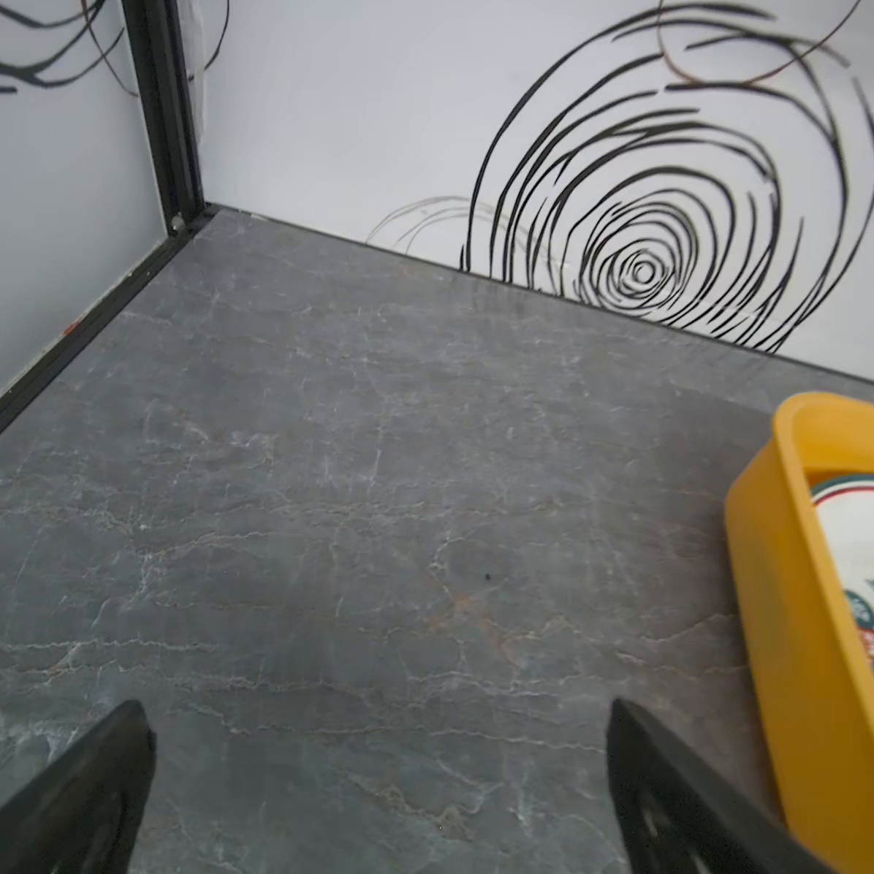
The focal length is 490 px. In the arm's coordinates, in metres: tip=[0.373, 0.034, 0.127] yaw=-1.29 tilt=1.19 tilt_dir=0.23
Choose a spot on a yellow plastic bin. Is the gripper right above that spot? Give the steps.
Yellow plastic bin: at (850, 799)
Going straight down, the gripper lands at: (334, 817)
Gap right in the image ≈ 0.168 m
Gap up in the image ≈ -0.001 m
Image right, in the arm's axes = (cos(yaw), sin(yaw)) = (cos(-1.29), sin(-1.29)) = (0.277, -0.961)
Image up, in the arm's axes = (-sin(yaw), cos(yaw)) = (0.961, 0.277)
Move = gap right × image right + gap up × image up = 0.168 × (0.277, -0.961) + (-0.001) × (0.961, 0.277) = (0.046, -0.162) m
Target = tip + move = (0.373, 0.034) + (0.046, -0.162) = (0.419, -0.128) m
Length of the move = √(0.046² + (-0.162)²) = 0.168 m
Lined up (within 0.02 m)? 0.168 ≥ 0.02, so no
